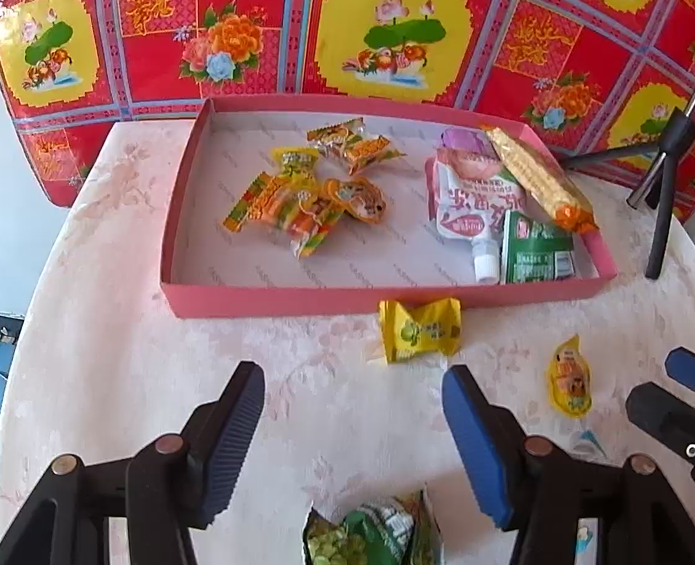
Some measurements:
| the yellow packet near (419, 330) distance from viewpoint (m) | 0.175 |
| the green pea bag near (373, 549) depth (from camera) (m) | 0.112 |
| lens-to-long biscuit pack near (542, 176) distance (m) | 0.205 |
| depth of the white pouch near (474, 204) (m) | 0.219 |
